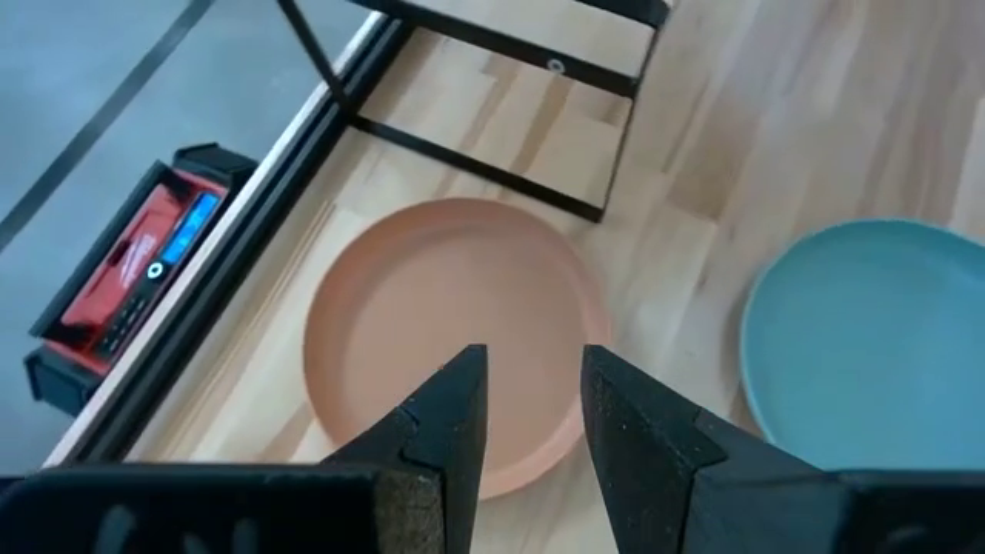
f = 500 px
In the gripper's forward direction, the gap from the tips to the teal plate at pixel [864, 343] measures 17.2cm.
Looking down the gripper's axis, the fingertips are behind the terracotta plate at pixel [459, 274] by 21.7cm.
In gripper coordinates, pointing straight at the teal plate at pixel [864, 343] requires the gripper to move down.
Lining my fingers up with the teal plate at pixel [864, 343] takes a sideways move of 21.3cm right.
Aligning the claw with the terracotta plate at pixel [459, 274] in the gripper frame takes 3.5cm left and 5.4cm down.
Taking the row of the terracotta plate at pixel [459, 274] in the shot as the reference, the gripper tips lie below it.
